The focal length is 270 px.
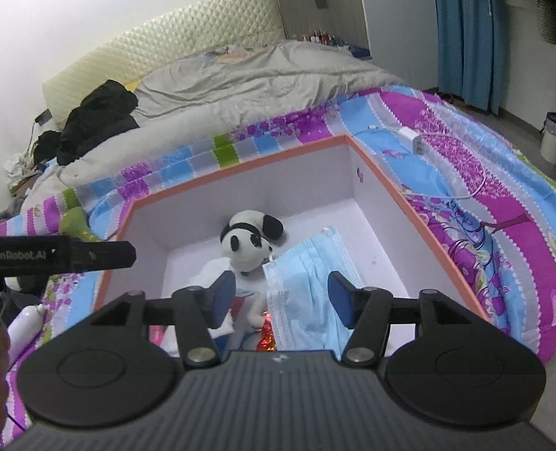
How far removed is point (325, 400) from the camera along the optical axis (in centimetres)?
4.7

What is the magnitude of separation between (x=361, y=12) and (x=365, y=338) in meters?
1.91

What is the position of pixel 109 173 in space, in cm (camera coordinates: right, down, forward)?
(-44.8, -13.5, 61.0)

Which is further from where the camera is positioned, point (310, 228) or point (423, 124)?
point (423, 124)

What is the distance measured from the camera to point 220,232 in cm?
42.5

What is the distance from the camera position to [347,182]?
0.40 m

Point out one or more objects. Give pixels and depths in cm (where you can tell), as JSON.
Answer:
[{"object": "pink bird", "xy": [156, 337]}, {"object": "white cloth", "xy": [208, 275]}, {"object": "panda plush", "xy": [248, 242], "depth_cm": 33.6}, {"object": "orange-rimmed box", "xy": [241, 169], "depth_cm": 36.8}, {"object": "blue face mask", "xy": [310, 279], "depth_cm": 26.3}, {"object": "bin", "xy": [554, 136]}]

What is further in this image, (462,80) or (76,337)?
(462,80)

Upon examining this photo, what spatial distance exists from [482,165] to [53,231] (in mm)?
1065

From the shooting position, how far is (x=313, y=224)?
0.41 metres

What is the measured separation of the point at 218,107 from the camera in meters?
0.66

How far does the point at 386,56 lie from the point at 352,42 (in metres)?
0.26

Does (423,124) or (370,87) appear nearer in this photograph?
(423,124)

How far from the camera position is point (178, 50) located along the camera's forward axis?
144.8 centimetres

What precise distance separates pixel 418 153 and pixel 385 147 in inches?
2.79

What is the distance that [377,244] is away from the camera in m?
0.35

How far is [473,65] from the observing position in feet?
4.32

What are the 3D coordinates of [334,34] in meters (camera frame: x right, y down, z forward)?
(0.427, -1.444, 1.647)
